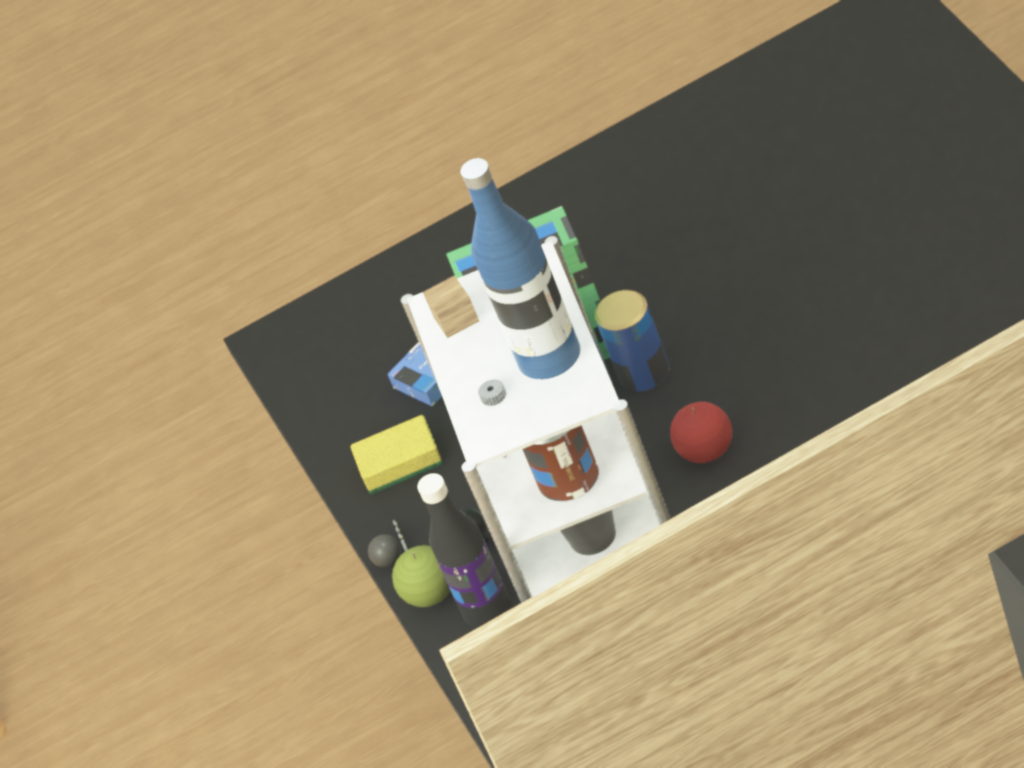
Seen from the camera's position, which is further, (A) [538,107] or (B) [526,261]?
(A) [538,107]

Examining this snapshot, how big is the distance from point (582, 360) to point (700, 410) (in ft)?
0.884

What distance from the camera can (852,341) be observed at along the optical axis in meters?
4.180

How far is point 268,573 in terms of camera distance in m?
5.079

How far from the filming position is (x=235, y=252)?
220.11 inches

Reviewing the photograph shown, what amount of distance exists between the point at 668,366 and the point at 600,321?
0.417 ft

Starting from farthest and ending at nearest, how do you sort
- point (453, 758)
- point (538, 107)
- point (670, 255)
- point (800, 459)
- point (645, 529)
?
1. point (538, 107)
2. point (453, 758)
3. point (670, 255)
4. point (645, 529)
5. point (800, 459)

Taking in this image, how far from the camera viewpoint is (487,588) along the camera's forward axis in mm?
3989

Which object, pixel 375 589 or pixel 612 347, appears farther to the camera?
pixel 375 589

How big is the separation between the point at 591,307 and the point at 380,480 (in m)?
0.339

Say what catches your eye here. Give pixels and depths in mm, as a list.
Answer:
- sponge (396,454): 4221 mm
- bottle (463,556): 3940 mm

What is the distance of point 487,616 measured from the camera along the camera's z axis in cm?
401.7

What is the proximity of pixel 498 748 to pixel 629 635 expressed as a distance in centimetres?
18.6

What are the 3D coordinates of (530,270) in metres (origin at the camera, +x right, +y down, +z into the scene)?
(0.020, -0.125, 3.743)

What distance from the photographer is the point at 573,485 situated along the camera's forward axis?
12.794ft

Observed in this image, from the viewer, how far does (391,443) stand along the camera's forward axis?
166.79 inches

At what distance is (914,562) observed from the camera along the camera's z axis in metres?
3.738

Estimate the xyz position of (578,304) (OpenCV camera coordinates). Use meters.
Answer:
(0.080, -0.095, 4.077)
